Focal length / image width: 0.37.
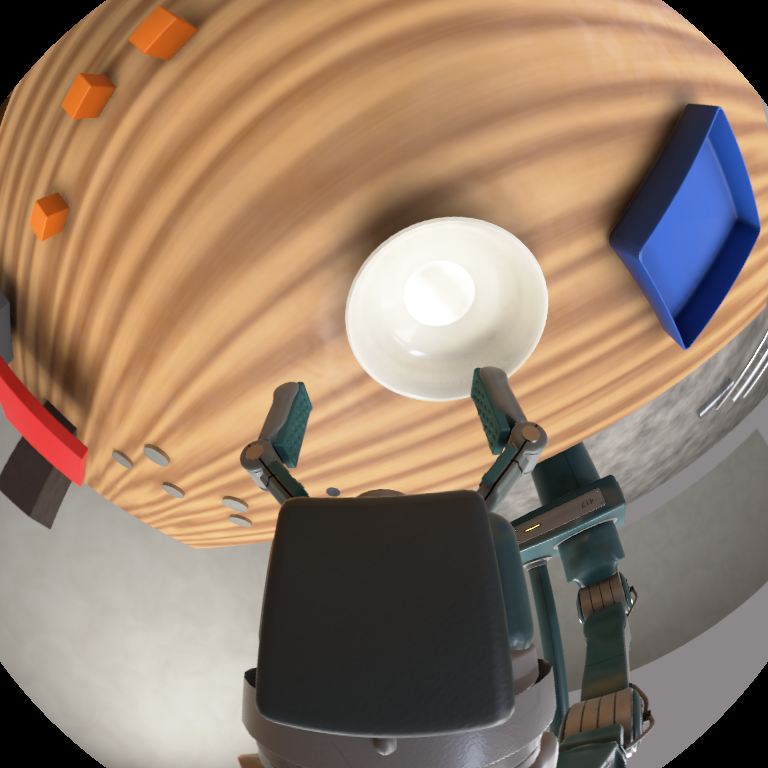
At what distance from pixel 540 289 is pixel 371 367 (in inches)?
5.00

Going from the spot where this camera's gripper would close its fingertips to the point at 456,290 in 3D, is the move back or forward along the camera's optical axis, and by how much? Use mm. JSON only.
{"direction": "forward", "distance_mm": 89}

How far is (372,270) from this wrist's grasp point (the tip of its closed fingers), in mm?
90

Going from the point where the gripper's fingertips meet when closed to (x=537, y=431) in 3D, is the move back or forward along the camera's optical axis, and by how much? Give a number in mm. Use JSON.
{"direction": "back", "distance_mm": 37}

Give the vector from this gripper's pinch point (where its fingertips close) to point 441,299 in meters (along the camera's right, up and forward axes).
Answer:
(0.043, 0.067, 0.094)

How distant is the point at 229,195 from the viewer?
0.515 feet

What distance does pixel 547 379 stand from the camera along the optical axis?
28.0cm

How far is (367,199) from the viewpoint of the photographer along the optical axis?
0.169 metres

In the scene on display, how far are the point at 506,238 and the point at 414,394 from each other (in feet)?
0.420

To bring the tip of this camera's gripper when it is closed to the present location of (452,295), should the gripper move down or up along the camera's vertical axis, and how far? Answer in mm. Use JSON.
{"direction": "up", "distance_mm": 70}

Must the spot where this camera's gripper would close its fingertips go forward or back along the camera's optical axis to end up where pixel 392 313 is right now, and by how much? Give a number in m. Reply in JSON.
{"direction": "forward", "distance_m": 0.096}

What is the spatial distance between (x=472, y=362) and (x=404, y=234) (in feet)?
0.410

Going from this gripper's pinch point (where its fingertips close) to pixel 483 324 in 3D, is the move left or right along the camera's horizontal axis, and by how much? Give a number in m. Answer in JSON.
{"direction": "right", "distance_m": 0.079}

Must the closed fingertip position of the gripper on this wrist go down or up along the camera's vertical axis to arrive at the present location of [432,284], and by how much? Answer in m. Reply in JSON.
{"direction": "up", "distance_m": 0.077}

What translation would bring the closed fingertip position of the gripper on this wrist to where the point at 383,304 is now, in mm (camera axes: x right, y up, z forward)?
(-3, 61, 88)

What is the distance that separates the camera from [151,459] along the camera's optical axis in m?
0.377

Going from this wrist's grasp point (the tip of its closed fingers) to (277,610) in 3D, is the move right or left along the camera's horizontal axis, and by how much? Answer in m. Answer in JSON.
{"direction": "left", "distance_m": 0.016}

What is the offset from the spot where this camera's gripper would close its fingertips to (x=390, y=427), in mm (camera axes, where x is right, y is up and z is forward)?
(5, -48, 203)

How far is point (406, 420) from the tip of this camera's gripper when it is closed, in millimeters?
201

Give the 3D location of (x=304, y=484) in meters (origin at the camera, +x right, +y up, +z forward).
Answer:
(-0.123, -0.156, 0.413)
